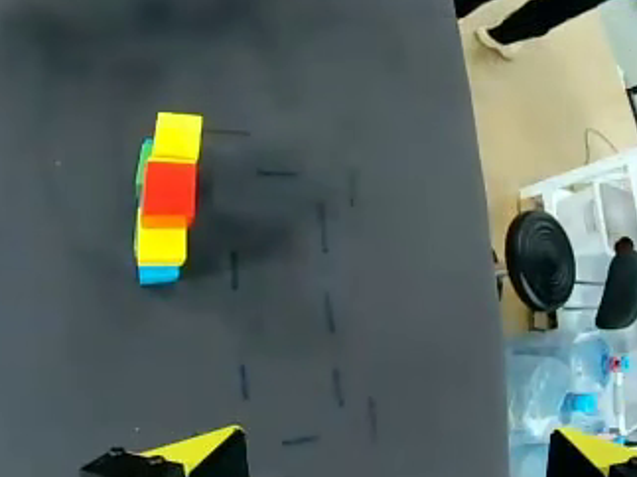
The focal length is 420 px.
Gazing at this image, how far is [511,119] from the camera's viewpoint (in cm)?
172.4

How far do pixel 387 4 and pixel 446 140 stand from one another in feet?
0.68

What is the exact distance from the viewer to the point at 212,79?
1.203ft

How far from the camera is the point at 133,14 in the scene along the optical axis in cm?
34.5

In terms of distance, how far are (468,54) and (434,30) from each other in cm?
142.2

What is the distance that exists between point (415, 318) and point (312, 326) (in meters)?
0.11

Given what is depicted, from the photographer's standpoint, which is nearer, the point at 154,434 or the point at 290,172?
the point at 154,434

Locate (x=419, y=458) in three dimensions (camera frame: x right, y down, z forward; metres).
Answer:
(0.092, 0.218, 0.363)

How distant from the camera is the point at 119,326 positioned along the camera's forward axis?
292 millimetres

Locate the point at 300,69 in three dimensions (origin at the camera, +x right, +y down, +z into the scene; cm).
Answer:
(-2.5, -17.4, 40.8)

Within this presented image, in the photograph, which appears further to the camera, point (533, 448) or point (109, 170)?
point (533, 448)

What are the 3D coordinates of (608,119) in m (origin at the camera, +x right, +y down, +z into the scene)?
(1.859, -0.872, 2.210)

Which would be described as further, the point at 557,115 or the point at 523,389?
the point at 557,115

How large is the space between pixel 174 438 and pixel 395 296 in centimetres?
24.0

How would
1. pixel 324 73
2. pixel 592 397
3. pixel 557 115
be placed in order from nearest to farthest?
pixel 324 73, pixel 592 397, pixel 557 115

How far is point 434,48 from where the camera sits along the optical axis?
0.50 meters

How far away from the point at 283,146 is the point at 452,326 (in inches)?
9.83

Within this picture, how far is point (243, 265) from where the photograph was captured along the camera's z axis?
34.3cm

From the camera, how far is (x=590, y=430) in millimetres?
979

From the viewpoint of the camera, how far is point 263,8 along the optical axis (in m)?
0.41

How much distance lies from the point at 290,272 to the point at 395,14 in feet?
1.19

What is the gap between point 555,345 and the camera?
1137mm

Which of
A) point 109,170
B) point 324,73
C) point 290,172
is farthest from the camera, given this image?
point 324,73
